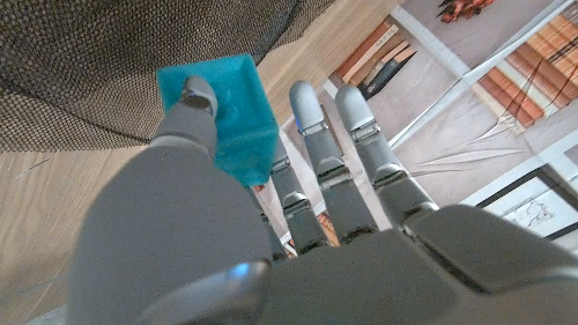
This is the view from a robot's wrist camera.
front-most of point 50,323, the netting at 61,49: The netting at 61,49
measured depth of point 120,88: 25.5 centimeters
point 27,21 distance from lens: 16.3 centimeters
point 147,141/point 58,157 farther from lens: Point 147,141
point 50,323 to the netting at 61,49 dist: 78.9 centimeters
nearer of point 237,7 and point 358,81: Point 237,7
